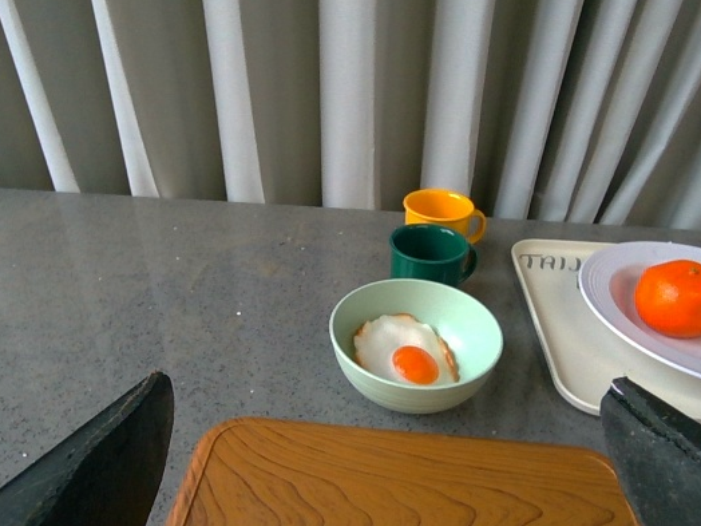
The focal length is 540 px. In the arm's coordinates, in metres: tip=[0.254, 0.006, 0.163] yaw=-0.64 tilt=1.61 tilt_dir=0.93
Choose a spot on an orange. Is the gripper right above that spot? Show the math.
Orange: pixel (681, 299)
Going straight down, the gripper lands: below the image
Error right in the image ~ 0.290 m
Error up in the image ~ 0.308 m
Image right, in the arm's axes = (cos(yaw), sin(yaw)) = (cos(-0.64), sin(-0.64)) = (0.802, -0.597)
Image up, in the arm's axes = (-sin(yaw), cos(yaw)) = (0.597, 0.802)
Move = error right * image right + error up * image up = 0.290 * (0.802, -0.597) + 0.308 * (0.597, 0.802) = (0.416, 0.074) m
Target = tip + move = (0.254, 0.006) + (0.416, 0.074) = (0.670, 0.080) m
Distance to move = sqrt(0.416**2 + 0.074**2) = 0.423 m
Lined up (within 0.02 m)? 0.423 >= 0.02, so no
